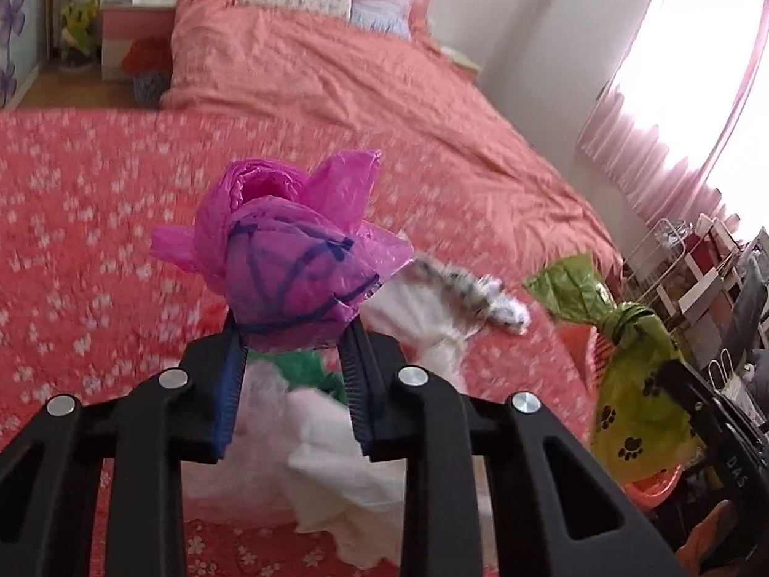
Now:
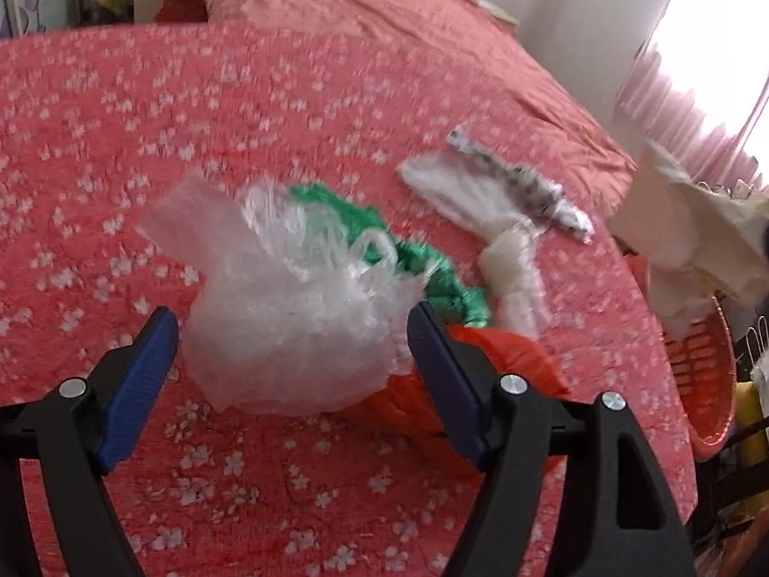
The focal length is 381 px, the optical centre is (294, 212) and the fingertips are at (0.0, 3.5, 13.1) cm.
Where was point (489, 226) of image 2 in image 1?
[420, 340]
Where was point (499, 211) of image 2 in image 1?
[432, 323]
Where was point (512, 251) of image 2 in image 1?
[438, 367]
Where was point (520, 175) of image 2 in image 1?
[456, 281]
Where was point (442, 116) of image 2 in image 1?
[387, 216]
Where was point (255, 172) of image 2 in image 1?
[206, 295]
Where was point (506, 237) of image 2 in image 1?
[433, 354]
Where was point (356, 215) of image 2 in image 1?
[297, 361]
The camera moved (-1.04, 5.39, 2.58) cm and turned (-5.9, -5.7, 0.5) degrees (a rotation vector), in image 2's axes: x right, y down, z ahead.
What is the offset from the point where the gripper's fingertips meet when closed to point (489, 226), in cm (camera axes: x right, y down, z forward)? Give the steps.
In image 1: (420, 340)
Lens distortion: too large to triangulate
Depth ≈ 21.6 cm
Right of the camera ≈ 12.2 cm
Down from the camera ≈ 0.9 cm
Offset = (right, down, depth) − fingertips = (12.2, 0.9, 21.6) − (0.0, 3.5, 13.1) = (12.2, -2.6, 8.5) cm
Is that point where the fingertips would close? no
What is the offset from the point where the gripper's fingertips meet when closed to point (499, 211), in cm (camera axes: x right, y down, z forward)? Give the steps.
In image 1: (432, 323)
Lens distortion: too large to triangulate
Depth ≈ 23.2 cm
Right of the camera ≈ 13.9 cm
Down from the camera ≈ -0.1 cm
Offset = (right, down, depth) − fingertips = (13.9, -0.1, 23.2) − (0.0, 3.5, 13.1) = (13.9, -3.6, 10.1) cm
Is that point where the fingertips would close? no
